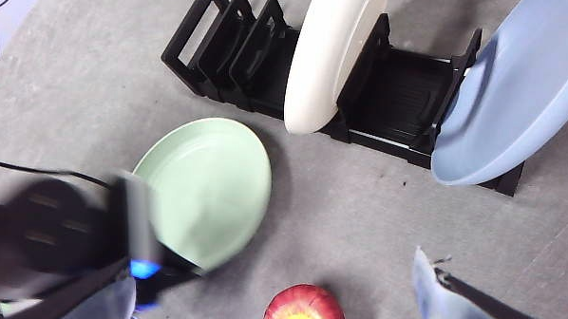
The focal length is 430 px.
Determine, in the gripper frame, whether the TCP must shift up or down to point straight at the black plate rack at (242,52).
Go up.

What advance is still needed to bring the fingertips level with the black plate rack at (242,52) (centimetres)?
Approx. 37.9 cm.

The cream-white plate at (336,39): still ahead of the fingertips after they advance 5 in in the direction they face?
yes

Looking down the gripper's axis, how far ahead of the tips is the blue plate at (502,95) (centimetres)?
Looks like 27.0 cm.

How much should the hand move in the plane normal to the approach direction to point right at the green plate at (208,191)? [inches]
You'd move 3.2 in left and 4.6 in down.

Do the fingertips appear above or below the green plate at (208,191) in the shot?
The fingertips appear below the green plate at (208,191) in the shot.

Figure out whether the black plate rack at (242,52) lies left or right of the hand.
Confirmed: left.

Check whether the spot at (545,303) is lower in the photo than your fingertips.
Yes.

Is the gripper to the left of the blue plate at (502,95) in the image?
yes

